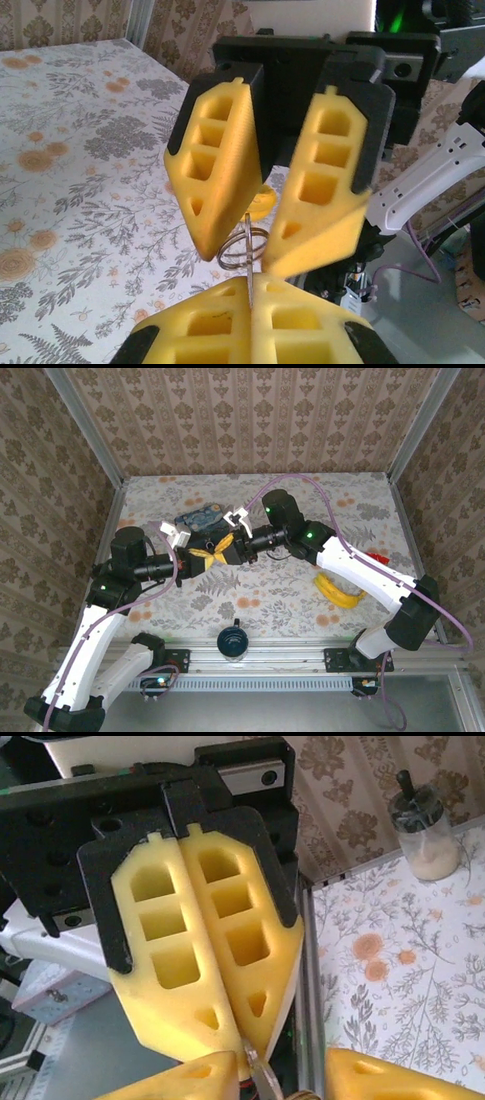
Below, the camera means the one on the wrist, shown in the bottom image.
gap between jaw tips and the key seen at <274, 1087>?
About 1.1 cm straight-line.
